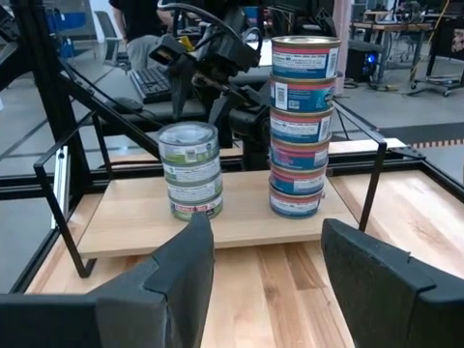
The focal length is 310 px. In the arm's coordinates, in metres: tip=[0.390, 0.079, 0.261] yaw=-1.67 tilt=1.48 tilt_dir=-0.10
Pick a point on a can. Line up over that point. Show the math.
Can: pixel (304, 54)
Going straight down, the gripper lands: below the picture
Offset right in the picture ~ 0.063 m
Offset up in the picture ~ 0.288 m
Picture right, in the arm's axes = (cos(yaw), sin(yaw)) = (cos(-1.67), sin(-1.67)) = (-0.099, -0.995)
Picture up, in the arm's axes = (-sin(yaw), cos(yaw)) = (0.995, -0.099)
Move = offset right * picture right + offset up * picture up = 0.063 * (-0.099, -0.995) + 0.288 * (0.995, -0.099) = (0.280, -0.091) m
New position = tip + move = (0.390, 0.079) + (0.280, -0.091) = (0.670, -0.012) m
Length of the move = sqrt(0.280**2 + (-0.091)**2) = 0.294 m
Lined up to begin with (within 0.02 m)? 0.294 >= 0.02, so no
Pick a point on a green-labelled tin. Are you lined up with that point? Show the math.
Green-labelled tin: pixel (188, 138)
Going straight down, the gripper lands: below the picture
Offset right in the picture ~ -0.082 m
Offset up in the picture ~ 0.300 m
Picture right, in the arm's axes = (cos(yaw), sin(yaw)) = (cos(-1.67), sin(-1.67)) = (-0.099, -0.995)
Picture up, in the arm's axes = (-sin(yaw), cos(yaw)) = (0.995, -0.099)
Move = offset right * picture right + offset up * picture up = -0.082 * (-0.099, -0.995) + 0.300 * (0.995, -0.099) = (0.307, 0.052) m
New position = tip + move = (0.390, 0.079) + (0.307, 0.052) = (0.697, 0.131) m
Length of the move = sqrt(0.307**2 + 0.052**2) = 0.311 m
Lined up (within 0.02 m)? 0.311 >= 0.02, so no
